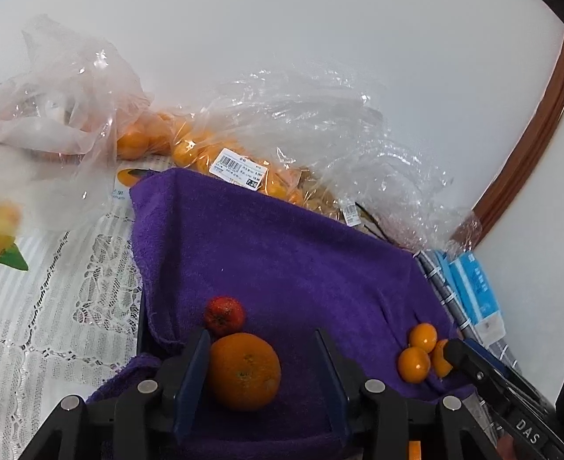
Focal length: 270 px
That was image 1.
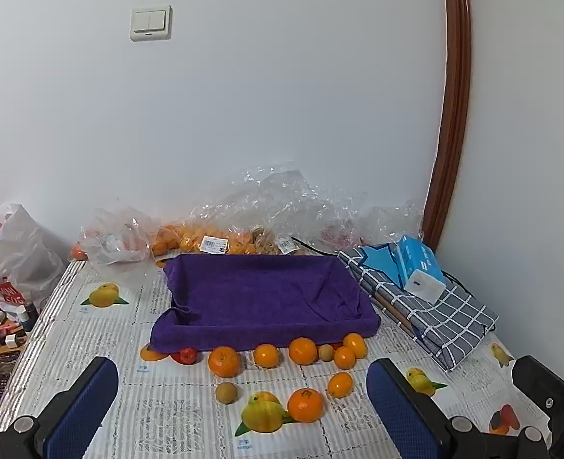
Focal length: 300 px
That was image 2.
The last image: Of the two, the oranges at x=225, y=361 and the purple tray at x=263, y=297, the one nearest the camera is the oranges.
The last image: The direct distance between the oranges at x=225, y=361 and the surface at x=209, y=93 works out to 54.5 cm.
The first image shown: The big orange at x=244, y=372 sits 11.0 cm from the camera.
